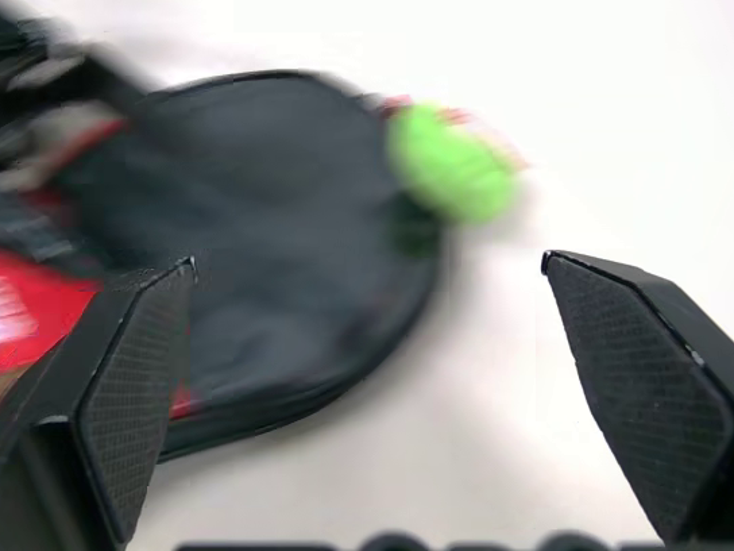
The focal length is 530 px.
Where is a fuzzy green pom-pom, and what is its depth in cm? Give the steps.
Position in the image: (452, 172)
Opposite edges: (421, 203), (468, 135)
Apparent span = √((468 − 421)² + (203 − 135)²) = 83 px
Real span ≈ 3.5 cm
Distance from the camera = focal length × real span / apparent span = 530 × 3.5 / 83 = 22.3 cm
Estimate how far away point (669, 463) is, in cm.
6.8
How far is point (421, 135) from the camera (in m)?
0.227
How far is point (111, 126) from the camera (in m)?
0.250
